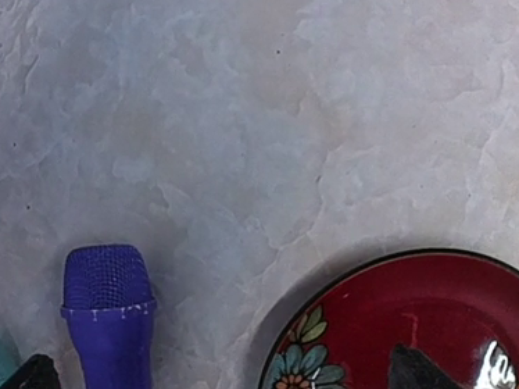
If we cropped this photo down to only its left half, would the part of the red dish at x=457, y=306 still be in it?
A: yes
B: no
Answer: B
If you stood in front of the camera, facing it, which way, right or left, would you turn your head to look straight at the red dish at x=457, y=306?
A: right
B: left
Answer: B
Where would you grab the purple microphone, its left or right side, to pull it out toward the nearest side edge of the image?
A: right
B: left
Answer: B
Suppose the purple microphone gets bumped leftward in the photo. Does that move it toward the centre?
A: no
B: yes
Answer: A
